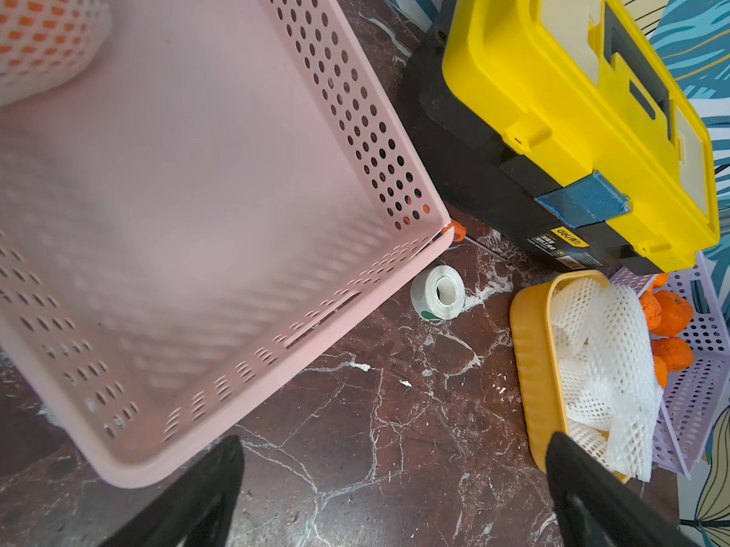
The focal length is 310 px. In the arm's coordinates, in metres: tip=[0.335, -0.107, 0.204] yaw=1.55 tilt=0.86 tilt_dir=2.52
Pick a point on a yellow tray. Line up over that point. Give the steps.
Yellow tray: pixel (530, 308)
Where the gripper would land: (268, 381)
Gap right in the image ≈ 0.281 m
Gap up in the image ≈ 0.064 m
Image right, in the arm's axes = (cos(yaw), sin(yaw)) = (cos(1.55), sin(1.55)) = (0.021, 1.000)
Image up, in the arm's axes = (-sin(yaw), cos(yaw)) = (-1.000, 0.021)
Move = gap right × image right + gap up × image up = 0.281 × (0.021, 1.000) + 0.064 × (-1.000, 0.021) = (-0.058, 0.282) m
New position = tip + move = (0.335, -0.107) + (-0.058, 0.282) = (0.277, 0.175) m
Distance to move = √((-0.058)² + 0.282²) = 0.288 m
Lined up before the move (within 0.02 m)? 0.288 ≥ 0.02, so no
